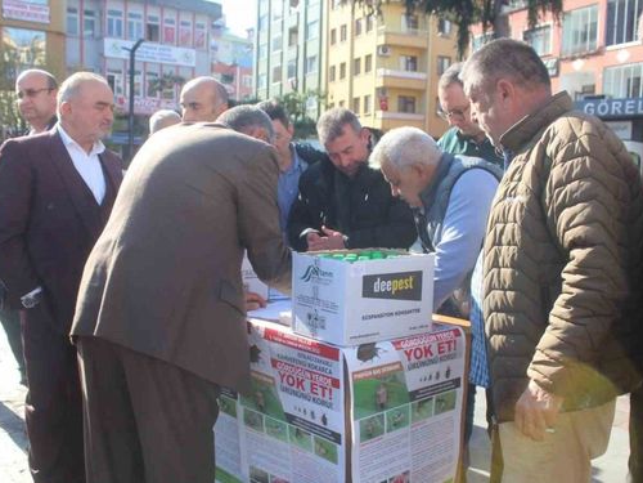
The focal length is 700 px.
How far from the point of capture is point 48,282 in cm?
321

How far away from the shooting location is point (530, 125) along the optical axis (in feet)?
6.77

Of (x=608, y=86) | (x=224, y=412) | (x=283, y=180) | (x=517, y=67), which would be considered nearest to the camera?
(x=517, y=67)

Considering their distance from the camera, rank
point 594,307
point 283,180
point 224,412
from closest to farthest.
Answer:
point 594,307 → point 224,412 → point 283,180

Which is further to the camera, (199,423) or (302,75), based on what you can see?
(302,75)

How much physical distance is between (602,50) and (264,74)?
3842 cm

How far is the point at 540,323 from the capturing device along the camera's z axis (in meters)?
1.97

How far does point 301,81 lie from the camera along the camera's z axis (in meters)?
57.1

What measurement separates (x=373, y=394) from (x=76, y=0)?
49912 mm

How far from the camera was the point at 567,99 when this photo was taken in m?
2.12

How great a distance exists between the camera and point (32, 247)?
3.21m

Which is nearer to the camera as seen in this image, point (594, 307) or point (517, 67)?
point (594, 307)

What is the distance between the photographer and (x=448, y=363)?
2462 millimetres

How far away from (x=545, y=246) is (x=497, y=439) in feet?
2.56

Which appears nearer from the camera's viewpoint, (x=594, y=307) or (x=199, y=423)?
(x=594, y=307)

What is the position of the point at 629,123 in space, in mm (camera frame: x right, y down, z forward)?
(4295, -1650, 9674)

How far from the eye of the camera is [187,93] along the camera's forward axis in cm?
424

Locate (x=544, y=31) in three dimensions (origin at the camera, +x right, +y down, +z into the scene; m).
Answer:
(11.49, -10.80, 35.84)

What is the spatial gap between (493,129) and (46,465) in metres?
2.49

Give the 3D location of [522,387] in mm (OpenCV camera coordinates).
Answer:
(580, 419, 2007)

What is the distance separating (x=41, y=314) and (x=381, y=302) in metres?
1.72

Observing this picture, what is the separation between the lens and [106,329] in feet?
7.83

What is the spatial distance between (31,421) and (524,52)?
103 inches
